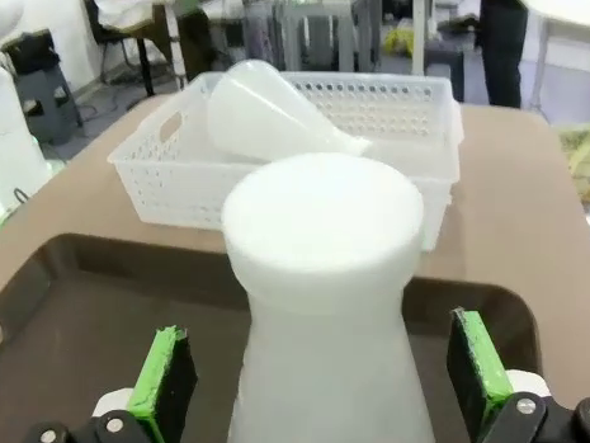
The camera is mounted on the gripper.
How far away from the viewer does the spot at (102, 114) sit, in cm? Leave out the unit. Answer: 296.4
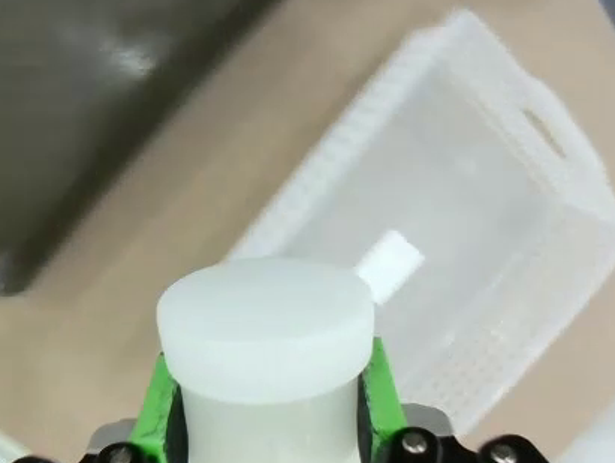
How far away from the viewer does the spot at (95, 15) sit, in cm? Leave out the unit. Answer: 29.5
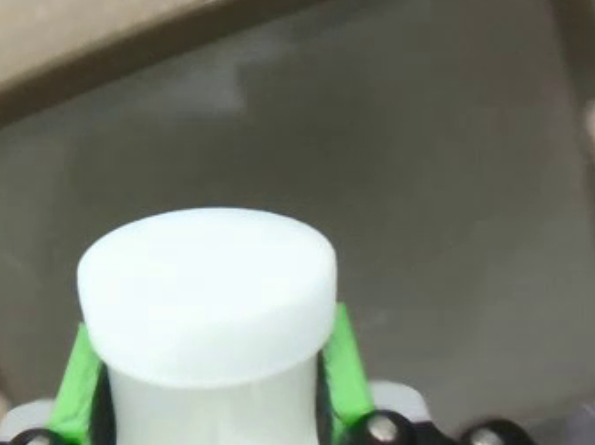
How far away from the viewer does the spot at (83, 405) sit, in cm? Leave out the unit. Answer: 11.3
